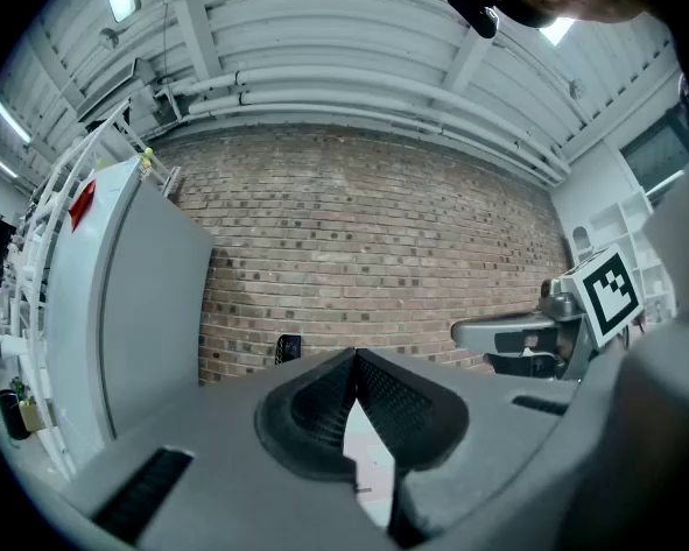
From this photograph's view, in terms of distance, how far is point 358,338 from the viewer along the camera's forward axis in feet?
2.697

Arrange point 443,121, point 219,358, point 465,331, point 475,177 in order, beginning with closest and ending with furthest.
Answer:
1. point 465,331
2. point 219,358
3. point 443,121
4. point 475,177

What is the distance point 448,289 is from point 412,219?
0.463 meters

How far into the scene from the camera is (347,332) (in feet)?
2.697

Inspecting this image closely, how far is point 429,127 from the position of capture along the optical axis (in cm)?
100.1

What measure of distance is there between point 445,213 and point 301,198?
920 millimetres

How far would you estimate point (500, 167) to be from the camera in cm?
124.8

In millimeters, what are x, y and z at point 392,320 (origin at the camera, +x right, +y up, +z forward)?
(238, -230, 853)

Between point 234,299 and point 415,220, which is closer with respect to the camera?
point 234,299

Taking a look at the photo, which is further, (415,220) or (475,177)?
(475,177)

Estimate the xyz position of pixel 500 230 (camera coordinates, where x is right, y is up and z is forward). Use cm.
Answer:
(120.8, 33.8, 105.5)

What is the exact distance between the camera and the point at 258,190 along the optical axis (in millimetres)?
919

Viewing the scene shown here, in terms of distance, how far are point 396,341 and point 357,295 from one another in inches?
12.16

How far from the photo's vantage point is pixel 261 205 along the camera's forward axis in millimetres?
903

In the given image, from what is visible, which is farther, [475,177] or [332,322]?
[475,177]

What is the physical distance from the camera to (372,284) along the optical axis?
878mm

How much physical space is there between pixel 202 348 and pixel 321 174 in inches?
46.47

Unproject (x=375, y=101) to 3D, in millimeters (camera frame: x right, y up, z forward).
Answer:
(209, 1200, 885)

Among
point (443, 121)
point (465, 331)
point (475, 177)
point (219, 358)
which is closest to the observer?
point (465, 331)

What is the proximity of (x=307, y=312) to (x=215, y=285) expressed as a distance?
1.645ft

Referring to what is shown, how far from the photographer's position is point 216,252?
82.8 cm

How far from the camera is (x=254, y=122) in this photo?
103.5cm

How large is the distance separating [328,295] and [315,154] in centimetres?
91.8
